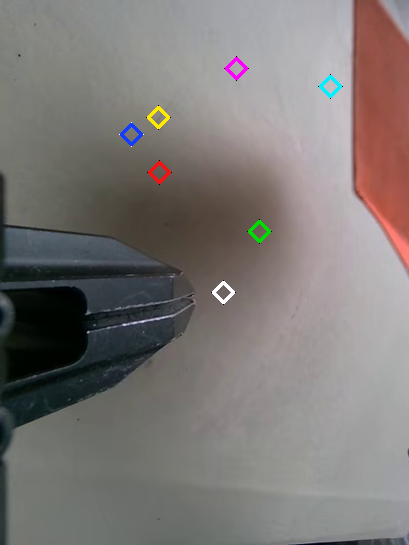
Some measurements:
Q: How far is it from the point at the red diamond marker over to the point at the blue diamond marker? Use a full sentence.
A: The point at the blue diamond marker lies at a distance from the point at the red diamond marker of about 1.6 cm.
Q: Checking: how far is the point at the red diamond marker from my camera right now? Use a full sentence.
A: From the viewpoint of this photo, the point at the red diamond marker is 12.0 cm away.
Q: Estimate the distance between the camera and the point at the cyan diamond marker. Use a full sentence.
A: The camera sees the point at the cyan diamond marker at a depth of 17.3 cm.
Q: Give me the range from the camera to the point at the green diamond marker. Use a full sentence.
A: Along the camera's viewing axis, the point at the green diamond marker is 15.7 cm out.
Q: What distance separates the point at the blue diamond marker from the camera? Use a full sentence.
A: From the lens, the point at the blue diamond marker is about 11.1 cm away.
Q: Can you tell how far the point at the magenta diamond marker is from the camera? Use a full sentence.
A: The point at the magenta diamond marker appears at a camera distance of 13.4 cm.
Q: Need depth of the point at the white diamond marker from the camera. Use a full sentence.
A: Relative to the camera, the point at the white diamond marker sits at a depth of 14.5 cm.
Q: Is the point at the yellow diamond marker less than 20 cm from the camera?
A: yes
